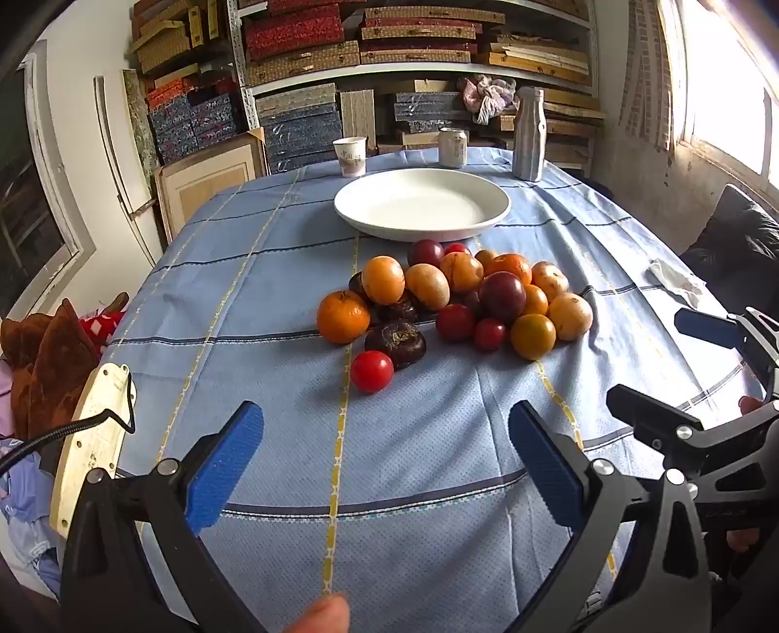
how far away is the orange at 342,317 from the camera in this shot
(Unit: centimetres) ~24.2 centimetres
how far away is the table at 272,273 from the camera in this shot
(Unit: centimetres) ~35.5 centimetres
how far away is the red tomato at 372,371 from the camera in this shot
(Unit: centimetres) ~20.8 centimetres
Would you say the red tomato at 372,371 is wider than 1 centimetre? Yes
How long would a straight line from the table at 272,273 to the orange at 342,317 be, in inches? ~6.5 inches
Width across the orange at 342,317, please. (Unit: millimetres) ~46 millimetres
